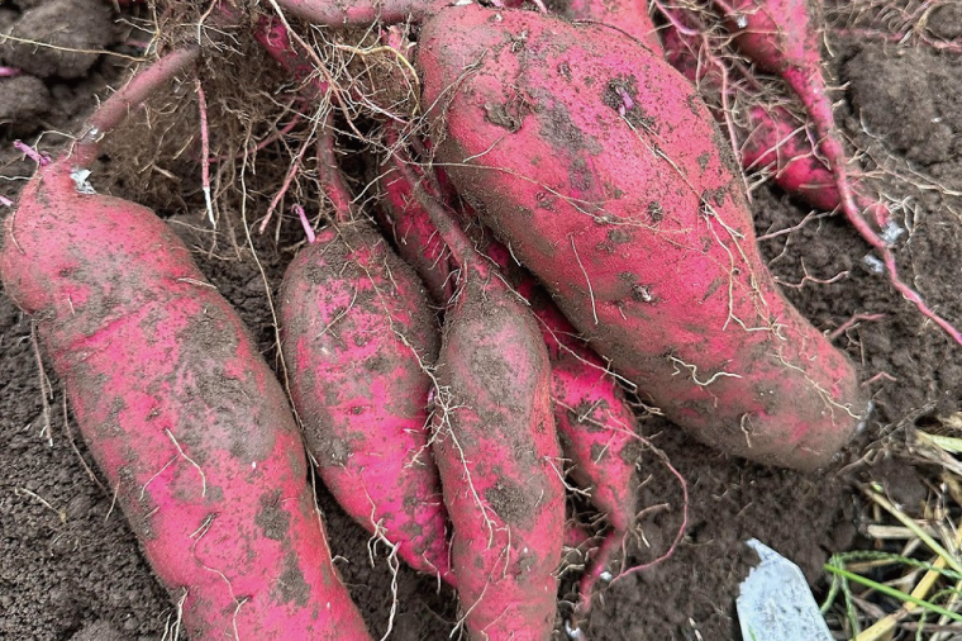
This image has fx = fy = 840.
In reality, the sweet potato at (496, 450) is 0.04 m wide.
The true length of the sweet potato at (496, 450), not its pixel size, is 0.16 m.
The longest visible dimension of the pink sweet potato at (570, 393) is 0.17 m.
